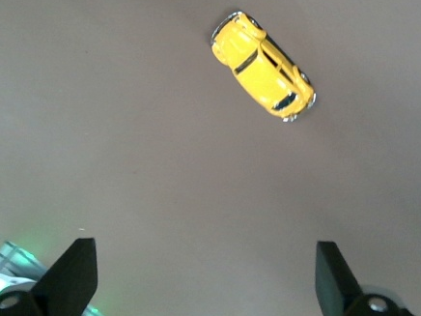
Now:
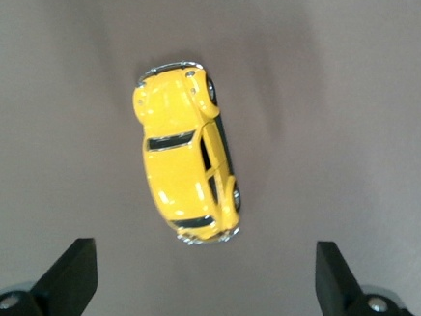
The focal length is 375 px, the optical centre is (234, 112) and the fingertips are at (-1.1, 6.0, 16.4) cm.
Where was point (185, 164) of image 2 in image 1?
[262, 70]
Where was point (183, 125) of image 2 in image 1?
[249, 50]
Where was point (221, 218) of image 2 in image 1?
[301, 92]
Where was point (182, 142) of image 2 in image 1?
[253, 59]
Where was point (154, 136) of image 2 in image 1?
[237, 66]
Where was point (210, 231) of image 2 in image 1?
[298, 104]
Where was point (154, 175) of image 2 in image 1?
[250, 88]
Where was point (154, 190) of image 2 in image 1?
[256, 98]
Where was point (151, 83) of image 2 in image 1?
[218, 39]
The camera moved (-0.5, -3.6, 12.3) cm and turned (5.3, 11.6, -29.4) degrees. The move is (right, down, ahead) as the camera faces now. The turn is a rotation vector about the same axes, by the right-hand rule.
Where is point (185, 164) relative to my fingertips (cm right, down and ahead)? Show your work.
Same point in image 1: (262, 70)
Lens distortion: small
Without the rotation = (262, 70) rotated by (-5.3, -11.6, 29.4) degrees = (197, 103)
Parallax in y = 103 − 164 = -61 px
Pixels from centre = 103 − 112 = -9 px
Depth = (focal length × move down − pixels from centre × move ahead) / parallax = (375 × (-3.6) − (-9) × 12.3) / (-61) = (-1350 − (-110.7)) / (-61) = -1239.3 / (-61) = 20.3 cm
Right of the camera = (x − centre x) × depth / focal length = (185 − 234) × 20.3 / 375 = -2.7 cm
Down from the camera = (y − centre y) × depth / focal length = (164 − 112) × 20.3 / 375 = 2.8 cm
From the fingertips = (right, down, depth) − fingertips = (-2.7, 2.8, 20.3) − (-1.1, 6.0, 16.4) = (-1.6, -3.2, 3.9) cm
Between the fingers? no
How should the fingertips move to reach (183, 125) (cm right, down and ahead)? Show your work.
Same point in image 1: (249, 50)
Lens distortion: small
Without the rotation = (249, 50) rotated by (-5.3, -11.6, 29.4) degrees = (196, 80)
Parallax in y = 80 − 125 = -45 px
Pixels from centre = 80 − 112 = -32 px
Depth = (focal length × move down − pixels from centre × move ahead) / parallax = (375 × (-3.6) − (-32) × 12.3) / (-45) = (-1350 − (-393.6)) / (-45) = -956.4 / (-45) = 21.3 cm
Right of the camera = (x − centre x) × depth / focal length = (183 − 234) × 21.3 / 375 = -2.9 cm
Down from the camera = (y − centre y) × depth / focal length = (125 − 112) × 21.3 / 375 = 0.7 cm
From the fingertips = (right, down, depth) − fingertips = (-2.9, 0.7, 21.3) − (-1.1, 6.0, 16.4) = (-1.8, -5.3, 4.9) cm
Between the fingers? no
